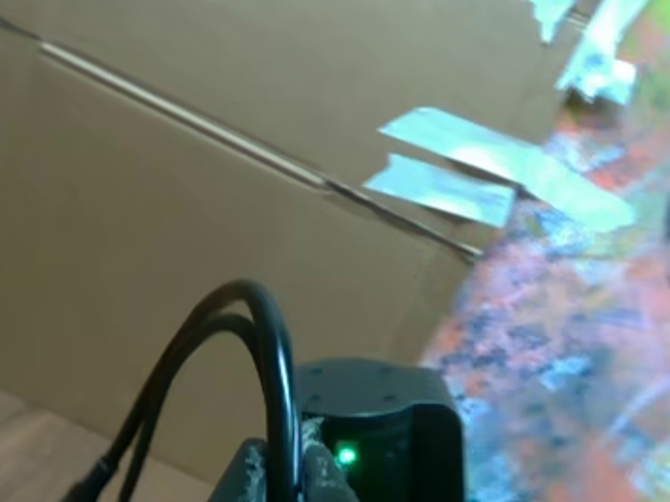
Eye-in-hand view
nearest pick (point x=589, y=85, point x=425, y=499)	point x=425, y=499
proximity winner point x=93, y=14 vs point x=478, y=393	point x=93, y=14
depth to point x=72, y=336	77.8 cm
point x=138, y=310 z-depth	77.6 cm
